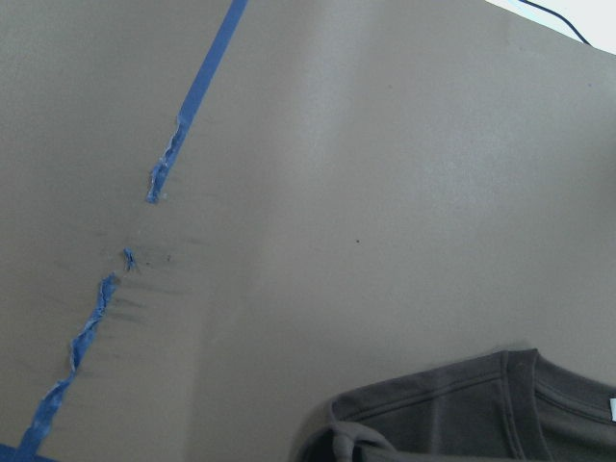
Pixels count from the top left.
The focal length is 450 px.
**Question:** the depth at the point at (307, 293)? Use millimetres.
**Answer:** 268 millimeters.

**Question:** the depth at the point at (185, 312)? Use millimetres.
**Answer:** 251 millimeters.

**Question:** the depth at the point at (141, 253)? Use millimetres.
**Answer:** 256 millimeters.

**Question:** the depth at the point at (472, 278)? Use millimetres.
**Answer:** 292 millimeters.

